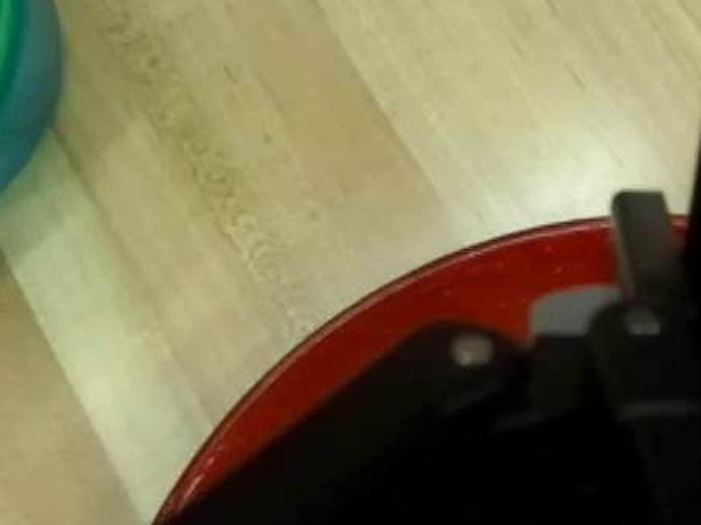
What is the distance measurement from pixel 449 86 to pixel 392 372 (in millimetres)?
199

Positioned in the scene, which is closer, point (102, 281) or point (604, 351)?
point (604, 351)

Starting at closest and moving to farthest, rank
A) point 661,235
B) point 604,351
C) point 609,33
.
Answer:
point 604,351 < point 661,235 < point 609,33

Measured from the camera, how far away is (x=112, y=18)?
1.081 feet

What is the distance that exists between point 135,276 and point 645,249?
0.200m

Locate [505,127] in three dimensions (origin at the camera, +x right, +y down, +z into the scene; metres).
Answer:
(0.041, -0.036, 0.303)

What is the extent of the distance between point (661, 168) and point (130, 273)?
0.143 m

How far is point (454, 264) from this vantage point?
276 millimetres

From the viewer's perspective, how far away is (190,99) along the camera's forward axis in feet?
1.058

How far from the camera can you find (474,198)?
30.3 centimetres

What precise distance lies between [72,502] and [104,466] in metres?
0.012

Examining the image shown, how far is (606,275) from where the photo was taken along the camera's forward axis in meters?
0.269

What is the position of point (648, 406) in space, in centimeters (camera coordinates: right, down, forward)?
(2.7, 1.3, 10.3)

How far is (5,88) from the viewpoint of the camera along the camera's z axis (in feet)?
0.912

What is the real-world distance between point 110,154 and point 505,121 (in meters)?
0.108

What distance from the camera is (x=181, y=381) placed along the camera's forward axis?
12.42 inches

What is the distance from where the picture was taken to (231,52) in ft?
1.054

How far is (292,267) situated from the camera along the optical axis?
1.023 ft

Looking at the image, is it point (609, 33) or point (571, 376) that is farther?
point (609, 33)

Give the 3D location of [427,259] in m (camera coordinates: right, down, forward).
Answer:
(0.020, -0.001, 0.304)

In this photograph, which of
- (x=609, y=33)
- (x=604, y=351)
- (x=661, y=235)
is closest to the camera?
(x=604, y=351)

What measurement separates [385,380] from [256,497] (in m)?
0.020
